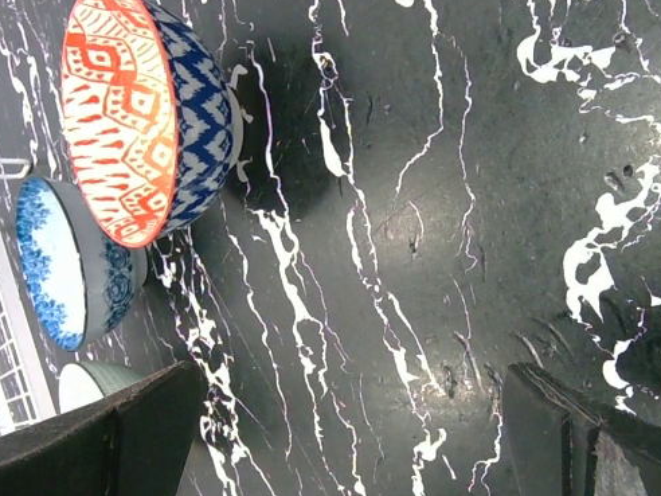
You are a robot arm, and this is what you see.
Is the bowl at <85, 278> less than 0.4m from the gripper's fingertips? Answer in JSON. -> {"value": true}
